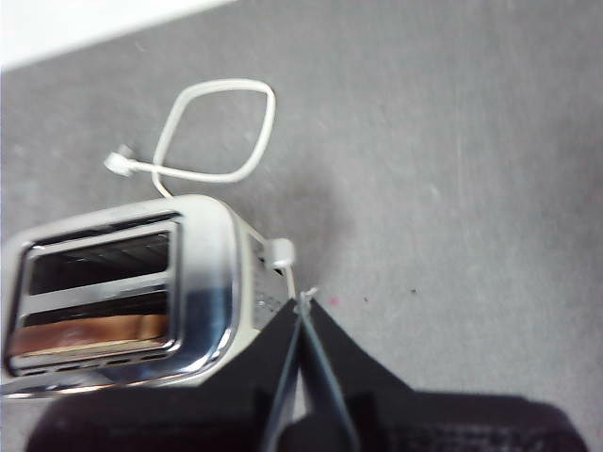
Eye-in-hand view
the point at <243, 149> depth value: 590 mm
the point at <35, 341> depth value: 350 mm
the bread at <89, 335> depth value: 344 mm
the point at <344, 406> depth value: 74 mm
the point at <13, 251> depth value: 387 mm
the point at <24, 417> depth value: 546 mm
